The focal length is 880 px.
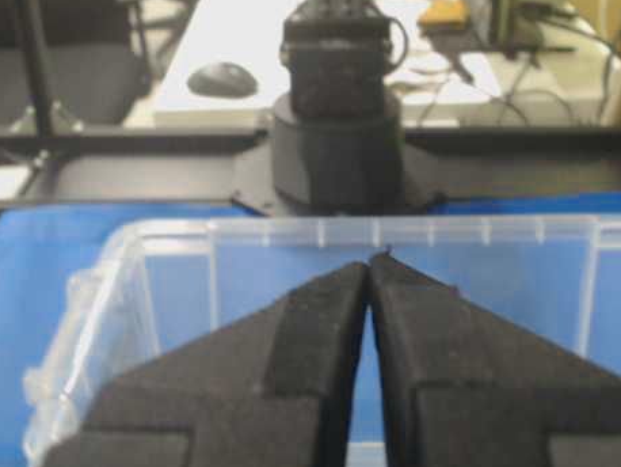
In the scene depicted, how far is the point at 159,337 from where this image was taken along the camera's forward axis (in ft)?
1.641

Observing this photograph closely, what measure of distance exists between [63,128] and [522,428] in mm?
908

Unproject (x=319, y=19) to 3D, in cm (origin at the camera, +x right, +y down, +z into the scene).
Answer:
(0.7, -16.9, 70.3)

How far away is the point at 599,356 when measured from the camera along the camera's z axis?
0.512 m

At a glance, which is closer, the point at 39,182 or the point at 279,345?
the point at 279,345

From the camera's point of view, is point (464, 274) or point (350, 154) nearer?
point (464, 274)

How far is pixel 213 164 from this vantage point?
0.888 meters

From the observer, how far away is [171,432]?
0.272ft

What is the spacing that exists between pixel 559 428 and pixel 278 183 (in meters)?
0.714

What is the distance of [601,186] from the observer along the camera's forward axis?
808mm

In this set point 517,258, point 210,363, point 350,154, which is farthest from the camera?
point 350,154

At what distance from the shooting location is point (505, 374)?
0.094 metres

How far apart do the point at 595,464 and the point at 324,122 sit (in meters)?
0.665

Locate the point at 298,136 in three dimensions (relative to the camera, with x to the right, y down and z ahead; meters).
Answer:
(-0.010, -0.081, 0.738)

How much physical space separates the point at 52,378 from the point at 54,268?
1.225ft

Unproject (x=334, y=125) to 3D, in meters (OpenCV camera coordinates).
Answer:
(0.020, -0.089, 0.728)

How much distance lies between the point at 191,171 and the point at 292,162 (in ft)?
0.498

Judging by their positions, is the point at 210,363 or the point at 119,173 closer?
the point at 210,363

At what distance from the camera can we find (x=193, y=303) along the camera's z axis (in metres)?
0.491

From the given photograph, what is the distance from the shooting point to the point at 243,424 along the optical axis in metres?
0.087

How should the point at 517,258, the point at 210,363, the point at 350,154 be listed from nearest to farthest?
the point at 210,363, the point at 517,258, the point at 350,154

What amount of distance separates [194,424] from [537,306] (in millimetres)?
438

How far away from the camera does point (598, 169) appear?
839mm
